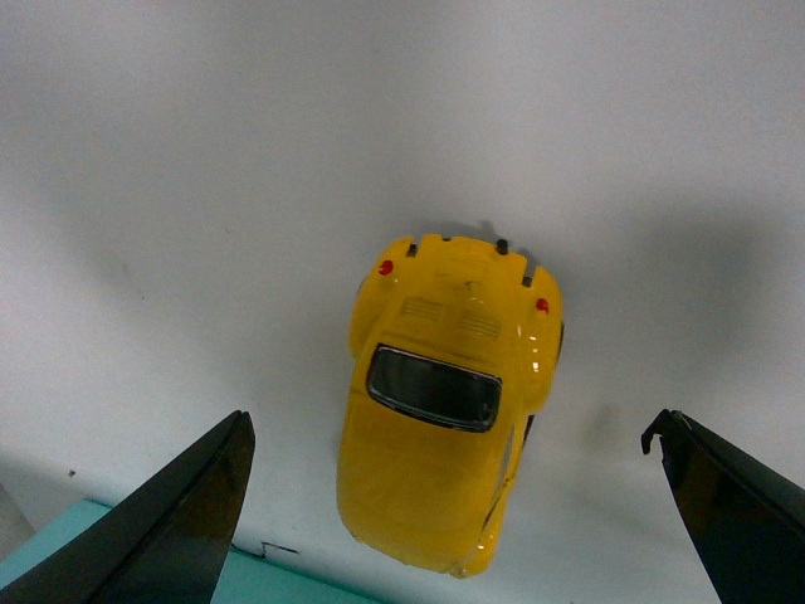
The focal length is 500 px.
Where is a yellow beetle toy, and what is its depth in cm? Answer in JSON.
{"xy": [443, 429], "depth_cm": 9.5}
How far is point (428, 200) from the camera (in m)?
0.113
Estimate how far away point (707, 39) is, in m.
0.084
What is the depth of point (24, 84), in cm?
13.5
